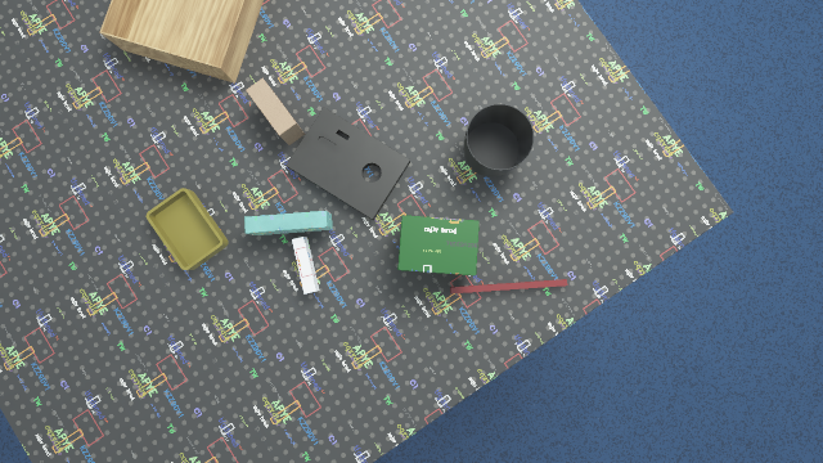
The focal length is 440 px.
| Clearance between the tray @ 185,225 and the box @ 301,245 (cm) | 11.4 cm |
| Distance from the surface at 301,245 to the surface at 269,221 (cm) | 6.2 cm |
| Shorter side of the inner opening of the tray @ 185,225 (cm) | 7.1 cm |
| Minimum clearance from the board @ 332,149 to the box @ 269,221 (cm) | 2.8 cm |
